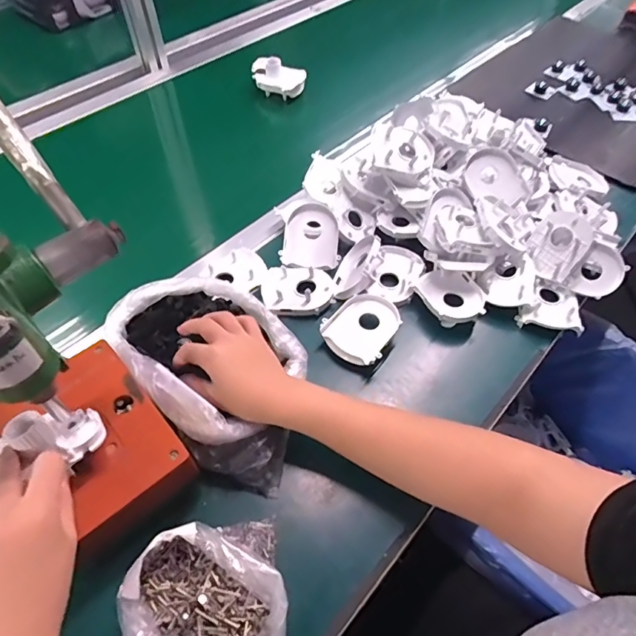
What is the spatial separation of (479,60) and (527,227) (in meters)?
0.580

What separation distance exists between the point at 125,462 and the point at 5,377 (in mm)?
130

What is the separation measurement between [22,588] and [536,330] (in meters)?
0.505

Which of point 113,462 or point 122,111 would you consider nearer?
point 113,462

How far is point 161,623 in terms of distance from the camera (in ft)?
1.101

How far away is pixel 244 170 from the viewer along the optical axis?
1.016 meters

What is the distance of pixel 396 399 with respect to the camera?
48.5 cm

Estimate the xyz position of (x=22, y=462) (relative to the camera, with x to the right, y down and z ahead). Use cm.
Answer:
(-21.5, 10.5, 34.9)

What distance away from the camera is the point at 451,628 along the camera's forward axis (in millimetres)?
563

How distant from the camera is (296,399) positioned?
42.0cm

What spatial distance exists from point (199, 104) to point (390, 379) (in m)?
0.697

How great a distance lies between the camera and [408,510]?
41.5 cm

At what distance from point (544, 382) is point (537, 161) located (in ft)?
1.283

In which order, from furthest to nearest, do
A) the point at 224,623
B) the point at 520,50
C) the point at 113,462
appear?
the point at 520,50, the point at 113,462, the point at 224,623

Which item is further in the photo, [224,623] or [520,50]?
[520,50]

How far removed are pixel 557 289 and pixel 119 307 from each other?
485 mm

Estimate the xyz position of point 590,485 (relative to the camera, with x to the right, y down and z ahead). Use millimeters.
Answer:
(182, 112, 315)

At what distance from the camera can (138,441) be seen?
390mm

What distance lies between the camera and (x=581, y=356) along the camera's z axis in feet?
2.442

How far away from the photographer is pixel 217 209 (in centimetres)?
112.2

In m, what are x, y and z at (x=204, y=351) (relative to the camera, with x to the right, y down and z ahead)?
(-0.102, 0.030, 0.429)

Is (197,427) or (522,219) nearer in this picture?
(197,427)

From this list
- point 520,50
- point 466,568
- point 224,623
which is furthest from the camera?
point 520,50
